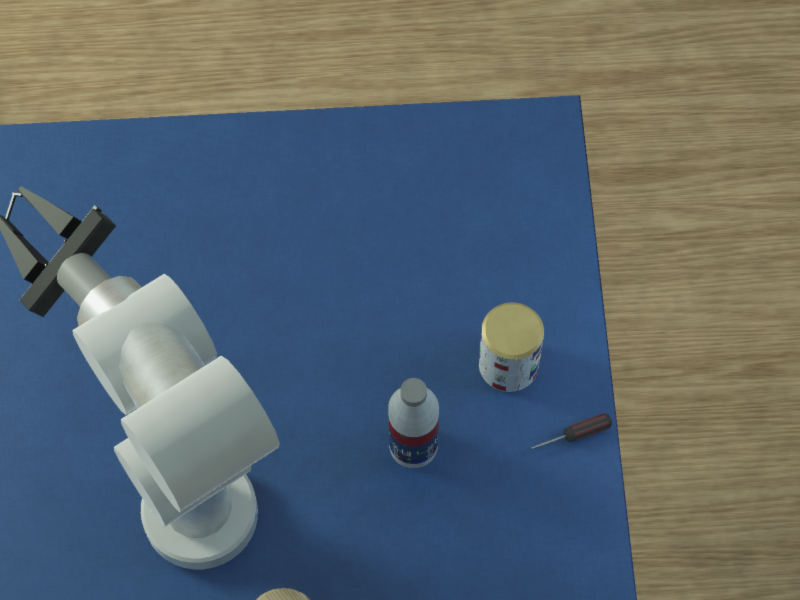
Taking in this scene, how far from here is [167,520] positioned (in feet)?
6.532

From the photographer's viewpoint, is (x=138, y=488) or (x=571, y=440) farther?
(x=571, y=440)

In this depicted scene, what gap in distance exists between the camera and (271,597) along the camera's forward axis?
2.061m

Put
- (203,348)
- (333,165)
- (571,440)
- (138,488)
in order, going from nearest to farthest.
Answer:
(203,348) < (138,488) < (571,440) < (333,165)

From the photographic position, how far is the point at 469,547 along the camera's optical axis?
218.3 centimetres

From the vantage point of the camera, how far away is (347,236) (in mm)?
2358

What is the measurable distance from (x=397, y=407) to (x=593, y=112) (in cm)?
148.9

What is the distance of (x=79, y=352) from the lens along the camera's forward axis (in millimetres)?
2292

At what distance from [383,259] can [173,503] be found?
2.208 ft

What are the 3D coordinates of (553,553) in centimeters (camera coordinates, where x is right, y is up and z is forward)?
(18.2, -30.0, 217.9)

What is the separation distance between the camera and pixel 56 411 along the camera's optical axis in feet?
7.411

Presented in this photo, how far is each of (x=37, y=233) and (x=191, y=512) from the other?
19.48 inches

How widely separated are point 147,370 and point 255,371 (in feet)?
1.563

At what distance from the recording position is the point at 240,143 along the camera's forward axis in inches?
95.14

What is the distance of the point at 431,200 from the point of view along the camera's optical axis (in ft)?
7.806

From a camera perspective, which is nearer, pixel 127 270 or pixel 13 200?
pixel 13 200

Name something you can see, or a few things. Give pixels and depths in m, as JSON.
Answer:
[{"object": "screwdriver", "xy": [583, 429], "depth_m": 2.225}]

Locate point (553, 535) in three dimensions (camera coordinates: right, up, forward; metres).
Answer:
(0.182, -0.280, 2.189)
